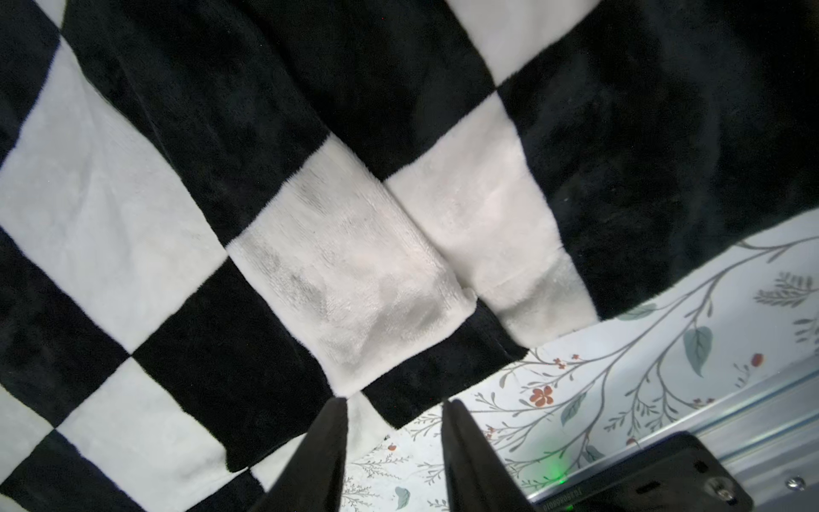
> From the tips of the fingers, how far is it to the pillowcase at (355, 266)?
107 millimeters
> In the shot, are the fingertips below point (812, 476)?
no
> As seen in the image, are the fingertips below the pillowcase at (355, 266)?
yes
